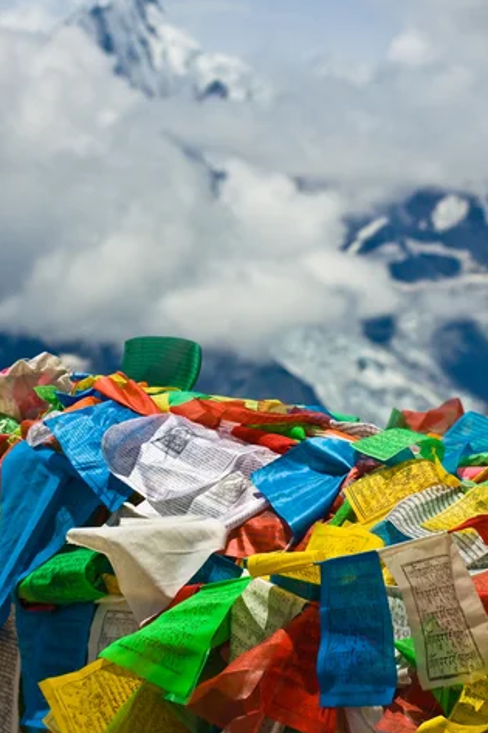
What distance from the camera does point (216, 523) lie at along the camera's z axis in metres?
2.83

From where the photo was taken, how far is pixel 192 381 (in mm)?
4123

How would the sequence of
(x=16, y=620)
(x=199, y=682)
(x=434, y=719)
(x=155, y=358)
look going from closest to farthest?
(x=434, y=719), (x=199, y=682), (x=16, y=620), (x=155, y=358)

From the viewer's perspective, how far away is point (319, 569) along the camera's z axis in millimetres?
2391

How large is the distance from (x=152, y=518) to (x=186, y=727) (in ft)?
1.69

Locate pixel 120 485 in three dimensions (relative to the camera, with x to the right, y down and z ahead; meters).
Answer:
(-0.32, 0.31, 3.10)

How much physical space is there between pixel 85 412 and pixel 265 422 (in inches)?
19.9

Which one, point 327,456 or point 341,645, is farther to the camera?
point 327,456

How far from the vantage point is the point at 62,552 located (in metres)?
3.10

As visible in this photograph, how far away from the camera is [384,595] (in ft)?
7.54

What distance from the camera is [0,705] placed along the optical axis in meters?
3.25

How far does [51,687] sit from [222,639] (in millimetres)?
394

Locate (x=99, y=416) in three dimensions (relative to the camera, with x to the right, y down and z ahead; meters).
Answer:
(-0.40, 0.14, 3.38)

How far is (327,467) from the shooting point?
300 cm

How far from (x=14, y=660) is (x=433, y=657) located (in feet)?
4.54

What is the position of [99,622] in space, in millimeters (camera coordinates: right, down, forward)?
(-351, 623, 2942)

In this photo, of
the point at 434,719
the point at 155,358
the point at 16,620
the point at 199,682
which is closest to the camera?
the point at 434,719

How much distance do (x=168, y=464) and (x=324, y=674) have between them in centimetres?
93

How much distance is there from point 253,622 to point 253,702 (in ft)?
0.54

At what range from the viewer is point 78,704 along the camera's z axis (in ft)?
8.63

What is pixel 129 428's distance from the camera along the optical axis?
3.23 meters

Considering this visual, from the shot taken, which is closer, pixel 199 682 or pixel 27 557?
pixel 199 682

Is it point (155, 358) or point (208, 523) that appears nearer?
point (208, 523)
